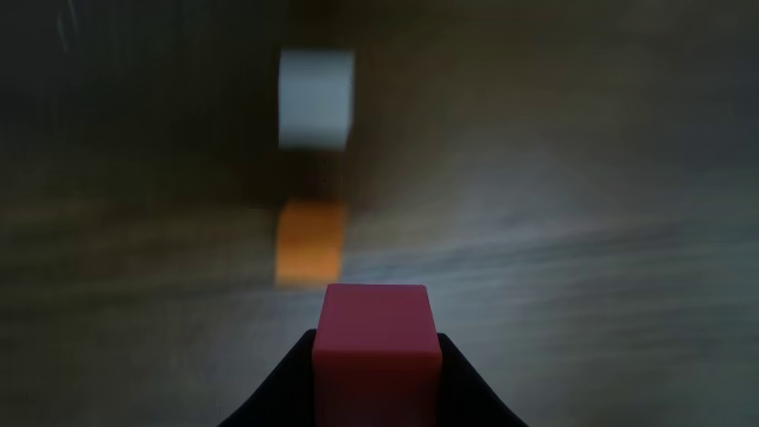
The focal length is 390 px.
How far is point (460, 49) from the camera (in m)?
0.16
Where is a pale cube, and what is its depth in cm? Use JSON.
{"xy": [317, 97], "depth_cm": 16.2}
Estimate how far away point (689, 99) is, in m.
0.17
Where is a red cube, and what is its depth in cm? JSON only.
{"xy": [374, 342], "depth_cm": 8.4}
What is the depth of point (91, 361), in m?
0.19
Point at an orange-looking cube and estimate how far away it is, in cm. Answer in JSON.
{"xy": [311, 241], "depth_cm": 15.6}
